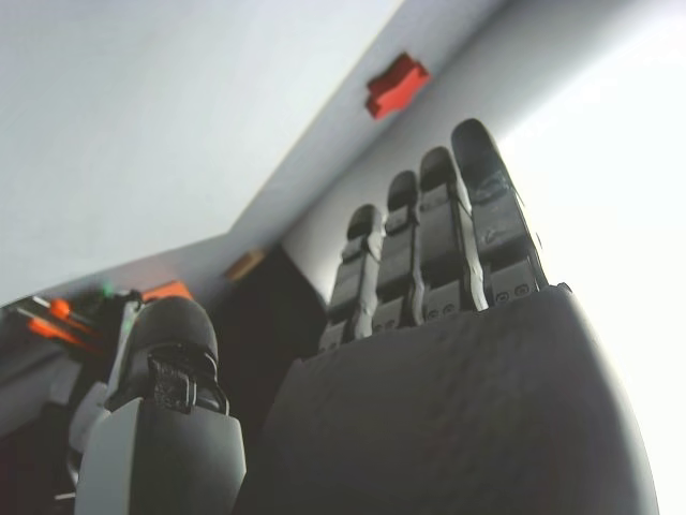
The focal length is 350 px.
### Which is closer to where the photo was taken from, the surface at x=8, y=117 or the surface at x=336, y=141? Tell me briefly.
It's the surface at x=8, y=117.

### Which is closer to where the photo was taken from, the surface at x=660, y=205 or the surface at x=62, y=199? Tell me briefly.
It's the surface at x=62, y=199.

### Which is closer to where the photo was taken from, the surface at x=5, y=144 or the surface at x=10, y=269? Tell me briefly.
It's the surface at x=5, y=144.

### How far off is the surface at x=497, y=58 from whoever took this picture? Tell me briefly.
38.2 centimetres from the camera.

